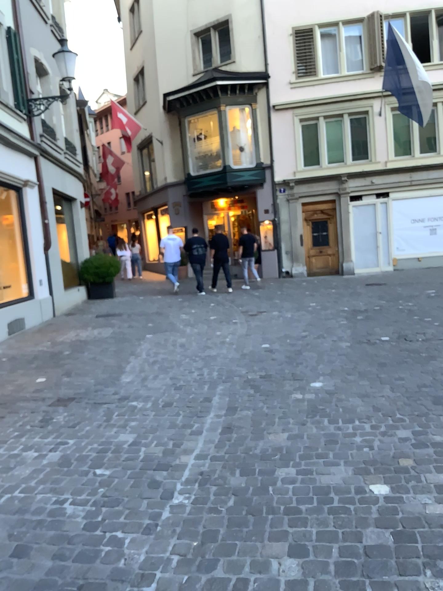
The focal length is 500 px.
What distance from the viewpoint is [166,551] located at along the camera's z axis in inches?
82.4

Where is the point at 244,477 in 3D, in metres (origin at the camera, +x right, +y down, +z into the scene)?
(0.13, 1.00, 2.64)

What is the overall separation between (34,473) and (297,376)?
2.35 meters

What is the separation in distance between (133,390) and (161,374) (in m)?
0.54

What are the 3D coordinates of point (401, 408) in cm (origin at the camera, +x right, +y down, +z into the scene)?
(122, 81, 335)

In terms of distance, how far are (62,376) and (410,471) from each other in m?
3.55

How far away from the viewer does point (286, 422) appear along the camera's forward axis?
11.0ft

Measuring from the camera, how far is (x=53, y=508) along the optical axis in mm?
2516

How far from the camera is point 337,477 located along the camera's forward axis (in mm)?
2533

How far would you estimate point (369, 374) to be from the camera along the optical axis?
165 inches

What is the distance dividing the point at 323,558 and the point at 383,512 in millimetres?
416

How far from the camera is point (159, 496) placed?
255 centimetres

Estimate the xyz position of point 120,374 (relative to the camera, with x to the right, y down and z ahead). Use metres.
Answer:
(-1.00, 0.85, 4.97)

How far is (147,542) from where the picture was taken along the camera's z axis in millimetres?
2170

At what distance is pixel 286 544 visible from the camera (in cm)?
204

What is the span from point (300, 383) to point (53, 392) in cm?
219

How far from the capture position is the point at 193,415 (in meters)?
3.68
